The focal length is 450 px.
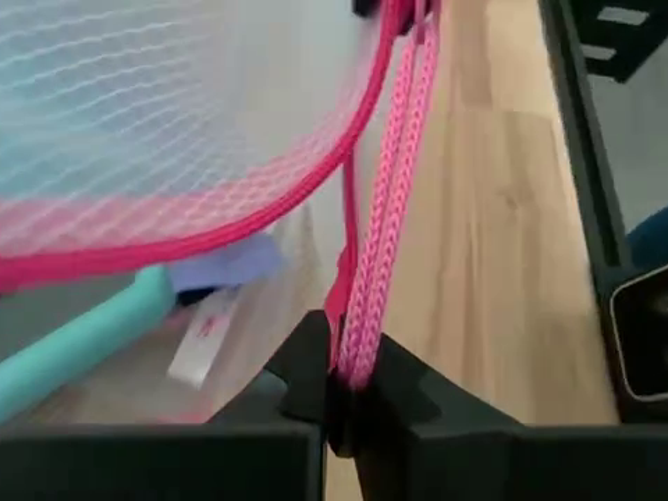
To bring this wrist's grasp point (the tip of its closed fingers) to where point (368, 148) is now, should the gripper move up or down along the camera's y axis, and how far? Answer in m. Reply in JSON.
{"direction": "up", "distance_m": 0.067}

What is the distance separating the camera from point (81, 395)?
0.468ft

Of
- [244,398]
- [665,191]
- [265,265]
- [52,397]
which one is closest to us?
[244,398]

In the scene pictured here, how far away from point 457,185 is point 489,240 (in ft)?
0.10

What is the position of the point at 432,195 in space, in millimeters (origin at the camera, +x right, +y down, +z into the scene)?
(43, -24, 204)

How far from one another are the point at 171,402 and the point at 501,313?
0.421 feet

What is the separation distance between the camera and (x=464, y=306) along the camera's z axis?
0.596 feet

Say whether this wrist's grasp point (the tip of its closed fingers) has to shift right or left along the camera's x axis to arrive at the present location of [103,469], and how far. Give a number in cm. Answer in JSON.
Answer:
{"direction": "left", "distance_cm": 1.8}

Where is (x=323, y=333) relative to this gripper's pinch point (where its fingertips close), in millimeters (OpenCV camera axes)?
(-3, -3, -19)

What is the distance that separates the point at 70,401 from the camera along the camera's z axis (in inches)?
5.56

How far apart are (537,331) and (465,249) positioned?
4.2cm

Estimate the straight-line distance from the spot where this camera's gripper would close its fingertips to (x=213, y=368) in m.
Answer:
0.07

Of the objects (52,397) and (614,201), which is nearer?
(52,397)

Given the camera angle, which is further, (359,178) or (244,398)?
(359,178)

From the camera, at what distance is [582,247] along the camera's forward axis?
205mm

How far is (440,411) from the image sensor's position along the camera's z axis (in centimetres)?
6.2

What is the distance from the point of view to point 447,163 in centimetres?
21.4

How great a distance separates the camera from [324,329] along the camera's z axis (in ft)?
0.30

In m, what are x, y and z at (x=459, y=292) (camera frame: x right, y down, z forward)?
(0.050, 0.017, 0.184)

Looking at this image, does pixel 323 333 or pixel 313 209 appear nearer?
pixel 323 333

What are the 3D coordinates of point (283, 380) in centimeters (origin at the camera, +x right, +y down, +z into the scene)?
(-0.8, 2.0, 7.0)

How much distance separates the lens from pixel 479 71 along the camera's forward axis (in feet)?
0.81

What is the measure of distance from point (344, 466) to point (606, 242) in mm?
151

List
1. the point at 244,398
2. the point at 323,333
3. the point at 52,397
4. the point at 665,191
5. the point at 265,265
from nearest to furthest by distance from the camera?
the point at 244,398
the point at 323,333
the point at 52,397
the point at 265,265
the point at 665,191

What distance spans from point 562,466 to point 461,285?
0.15m

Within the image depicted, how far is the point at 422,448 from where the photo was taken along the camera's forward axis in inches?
2.14

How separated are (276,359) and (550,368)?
5.36 inches
